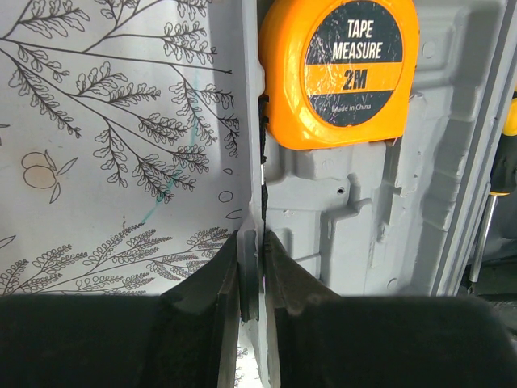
> When adding a border on one side to centre the tape measure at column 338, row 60, which side gets the border, left or right?
[A] left
[B] right
[B] right
> To slip past the tape measure without contact, should the gripper travel along the right or left part of the frame?
[A] left
[B] right
[A] left
